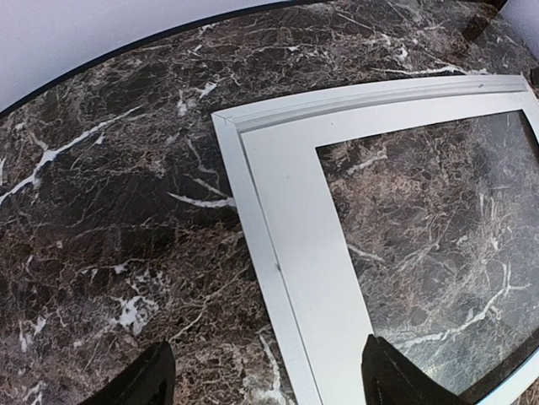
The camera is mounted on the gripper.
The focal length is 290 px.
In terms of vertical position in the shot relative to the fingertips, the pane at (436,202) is further up.
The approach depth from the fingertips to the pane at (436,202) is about 141 mm.
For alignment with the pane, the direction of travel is right.
